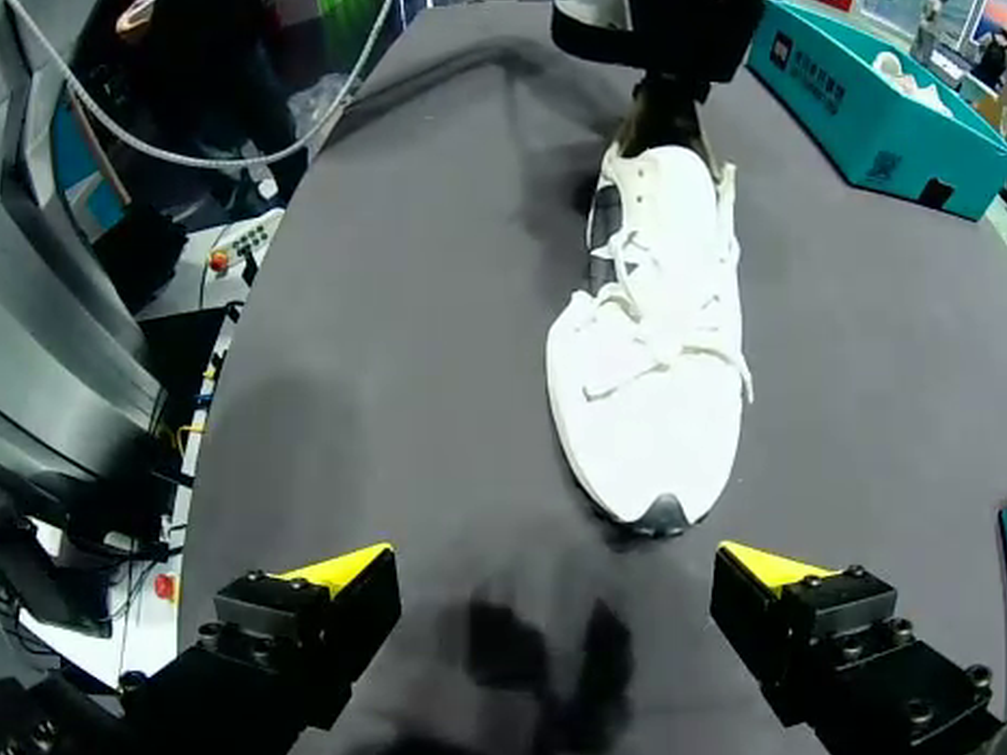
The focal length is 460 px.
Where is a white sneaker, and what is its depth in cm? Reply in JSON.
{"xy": [647, 378], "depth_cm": 22.4}
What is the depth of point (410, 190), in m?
0.371
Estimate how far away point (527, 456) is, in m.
0.257
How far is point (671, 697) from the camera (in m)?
0.193
